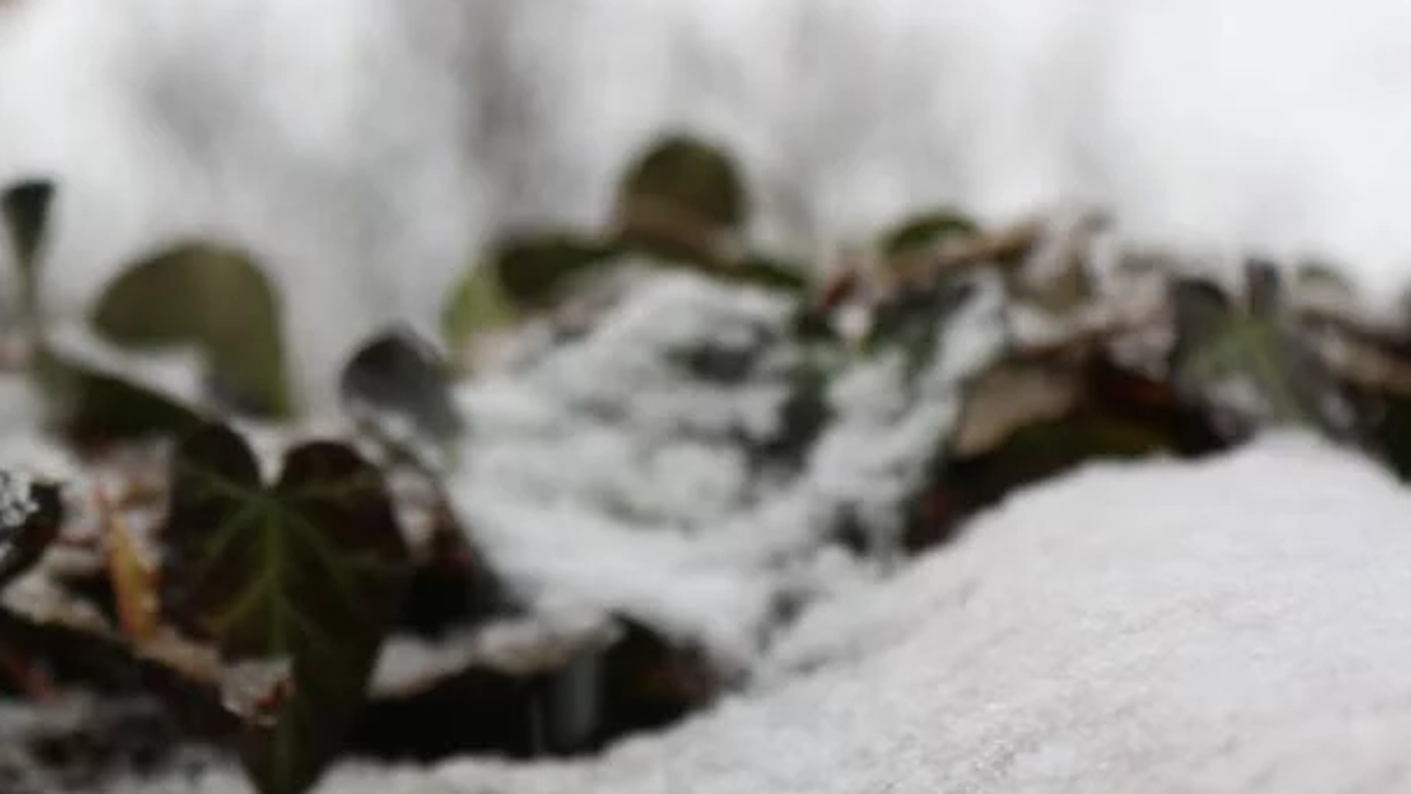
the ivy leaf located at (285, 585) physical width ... 1.4 inches
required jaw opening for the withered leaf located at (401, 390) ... 0.9 inches
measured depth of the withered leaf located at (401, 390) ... 15.2 inches
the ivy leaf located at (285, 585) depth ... 13.5 inches
